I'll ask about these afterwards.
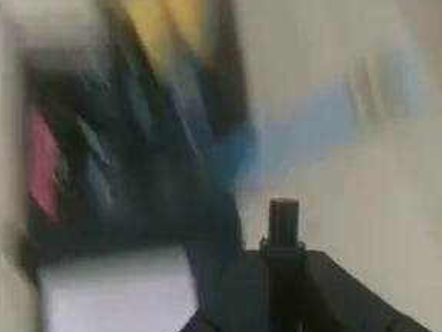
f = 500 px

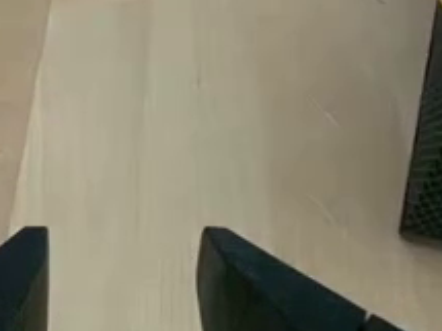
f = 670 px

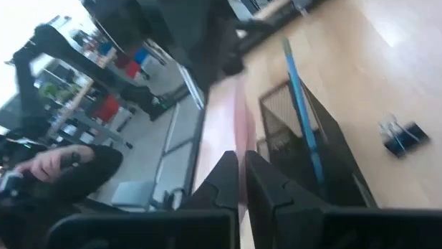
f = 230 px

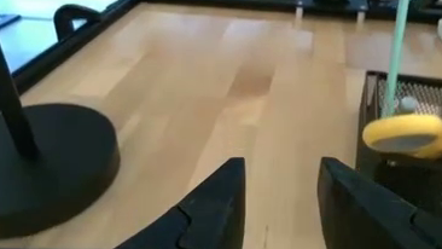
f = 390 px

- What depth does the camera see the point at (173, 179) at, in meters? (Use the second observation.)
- 0.251 meters.
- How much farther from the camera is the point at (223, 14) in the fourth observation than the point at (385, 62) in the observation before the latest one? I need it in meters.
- 0.401 meters.
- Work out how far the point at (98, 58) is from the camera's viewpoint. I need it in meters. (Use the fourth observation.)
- 0.557 meters.
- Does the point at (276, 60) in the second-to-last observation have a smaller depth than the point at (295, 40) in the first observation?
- No.
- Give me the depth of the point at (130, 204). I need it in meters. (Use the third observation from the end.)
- 0.245 meters.
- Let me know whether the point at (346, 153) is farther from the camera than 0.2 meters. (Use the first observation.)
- Yes.
